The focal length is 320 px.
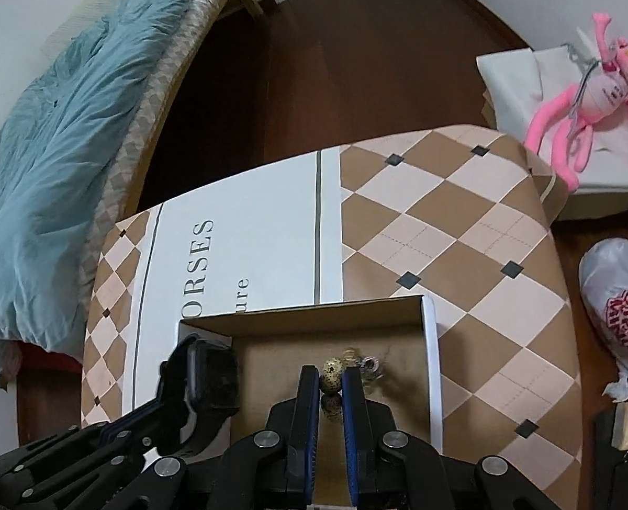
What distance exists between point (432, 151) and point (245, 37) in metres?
1.840

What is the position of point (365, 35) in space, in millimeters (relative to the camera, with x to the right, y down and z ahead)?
(205, -971, 1161)

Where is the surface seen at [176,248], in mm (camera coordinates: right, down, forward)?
(-162, -11, 358)

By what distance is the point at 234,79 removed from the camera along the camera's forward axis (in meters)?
1.347

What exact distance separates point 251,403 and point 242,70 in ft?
5.090

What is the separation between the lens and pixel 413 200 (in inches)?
10.58

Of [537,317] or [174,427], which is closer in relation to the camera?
[174,427]

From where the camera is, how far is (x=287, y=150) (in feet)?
3.279

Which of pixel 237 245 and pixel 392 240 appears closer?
pixel 392 240

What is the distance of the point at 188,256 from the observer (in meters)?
0.344

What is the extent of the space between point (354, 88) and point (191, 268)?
3.127ft

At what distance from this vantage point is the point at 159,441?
0.140 metres

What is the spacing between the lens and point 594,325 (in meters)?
0.450

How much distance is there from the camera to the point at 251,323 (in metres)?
0.227

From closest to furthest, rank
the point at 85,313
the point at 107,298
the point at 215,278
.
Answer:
the point at 215,278
the point at 107,298
the point at 85,313

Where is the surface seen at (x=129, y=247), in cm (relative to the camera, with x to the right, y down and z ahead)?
(-26.0, -1.7, 40.2)

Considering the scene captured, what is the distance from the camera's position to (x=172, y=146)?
1.286 meters

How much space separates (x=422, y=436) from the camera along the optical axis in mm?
189

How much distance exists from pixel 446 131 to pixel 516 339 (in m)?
0.205

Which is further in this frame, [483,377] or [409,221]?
[409,221]

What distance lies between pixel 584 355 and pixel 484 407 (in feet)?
1.763

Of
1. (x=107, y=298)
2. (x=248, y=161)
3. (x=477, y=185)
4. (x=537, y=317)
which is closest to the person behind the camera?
(x=537, y=317)

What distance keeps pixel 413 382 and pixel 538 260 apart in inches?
5.42
